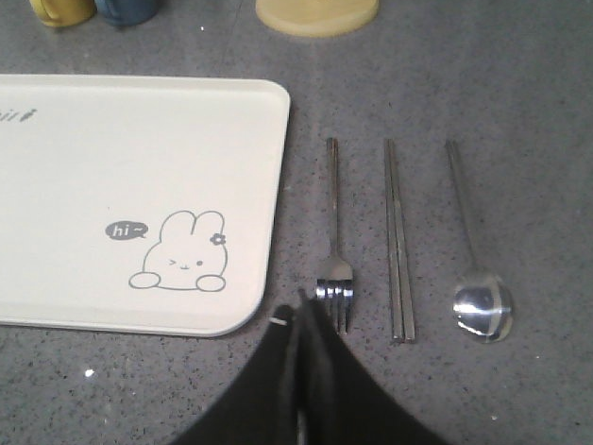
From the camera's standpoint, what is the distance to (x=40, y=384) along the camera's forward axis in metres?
0.287

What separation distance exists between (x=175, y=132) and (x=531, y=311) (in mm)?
320

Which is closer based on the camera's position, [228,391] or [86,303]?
[228,391]

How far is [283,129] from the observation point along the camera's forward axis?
40.8 centimetres

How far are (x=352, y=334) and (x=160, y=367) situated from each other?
0.122 metres

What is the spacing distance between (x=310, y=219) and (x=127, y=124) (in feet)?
0.674

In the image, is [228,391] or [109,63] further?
[109,63]

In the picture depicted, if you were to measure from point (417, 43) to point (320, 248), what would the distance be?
29.2 centimetres

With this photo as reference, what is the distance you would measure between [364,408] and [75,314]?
29.0 cm

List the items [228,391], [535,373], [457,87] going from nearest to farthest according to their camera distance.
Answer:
[228,391]
[535,373]
[457,87]

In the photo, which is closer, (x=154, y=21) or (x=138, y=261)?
(x=138, y=261)

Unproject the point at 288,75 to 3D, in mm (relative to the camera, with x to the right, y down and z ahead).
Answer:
(-8, -152, 477)

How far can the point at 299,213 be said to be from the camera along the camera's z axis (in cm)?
36.3

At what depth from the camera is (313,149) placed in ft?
1.333

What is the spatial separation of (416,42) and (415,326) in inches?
13.35

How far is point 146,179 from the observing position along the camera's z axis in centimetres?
38.8

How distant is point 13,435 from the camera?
26.9 centimetres

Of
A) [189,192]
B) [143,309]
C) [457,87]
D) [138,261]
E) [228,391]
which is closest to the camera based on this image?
[228,391]

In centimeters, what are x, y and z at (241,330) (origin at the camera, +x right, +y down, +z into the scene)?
(-3.6, 7.0, 30.4)

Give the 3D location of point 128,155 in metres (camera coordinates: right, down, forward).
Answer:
(-0.147, -0.059, 0.407)

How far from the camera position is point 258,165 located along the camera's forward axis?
1.289 feet

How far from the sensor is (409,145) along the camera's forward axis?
0.406 metres

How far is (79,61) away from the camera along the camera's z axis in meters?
0.505
